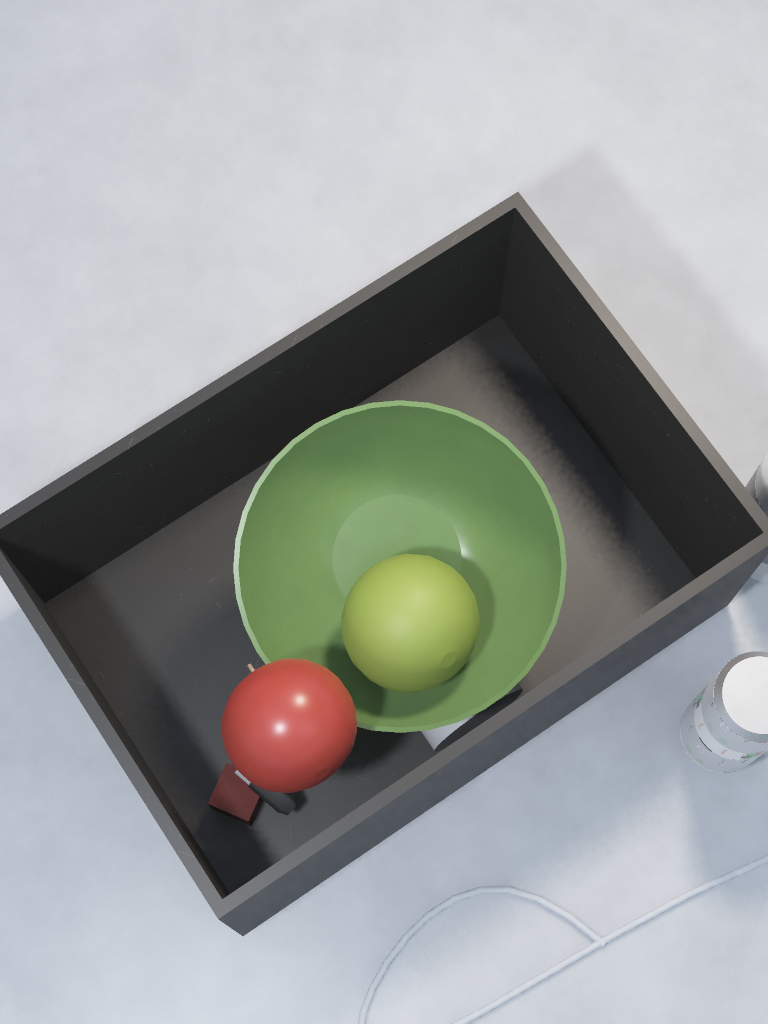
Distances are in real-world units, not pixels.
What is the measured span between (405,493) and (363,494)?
2.6 centimetres

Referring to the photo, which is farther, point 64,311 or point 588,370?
point 64,311

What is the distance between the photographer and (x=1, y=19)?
1305 mm

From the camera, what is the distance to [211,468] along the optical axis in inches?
45.21

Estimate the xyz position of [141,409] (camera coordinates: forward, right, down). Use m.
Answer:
(1.219, -0.165, -0.070)

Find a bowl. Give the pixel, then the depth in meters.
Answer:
(388, 509), 1.096 meters

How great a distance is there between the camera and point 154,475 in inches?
43.16

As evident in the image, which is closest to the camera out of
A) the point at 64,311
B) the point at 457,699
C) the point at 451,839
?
the point at 457,699

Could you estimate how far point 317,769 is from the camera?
98.5 centimetres

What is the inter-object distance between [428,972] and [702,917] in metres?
0.175

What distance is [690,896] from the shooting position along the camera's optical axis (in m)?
1.123

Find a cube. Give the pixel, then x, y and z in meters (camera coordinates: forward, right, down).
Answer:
[235, 797], at (1.114, -0.092, 0.178)

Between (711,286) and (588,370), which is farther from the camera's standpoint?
(711,286)

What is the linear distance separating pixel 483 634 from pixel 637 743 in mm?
144

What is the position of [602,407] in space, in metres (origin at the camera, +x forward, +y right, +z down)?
(1.148, 0.140, -0.067)

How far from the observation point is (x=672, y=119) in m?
1.280

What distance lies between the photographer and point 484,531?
1094 millimetres

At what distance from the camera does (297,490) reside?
107.4 cm

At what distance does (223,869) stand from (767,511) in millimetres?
405
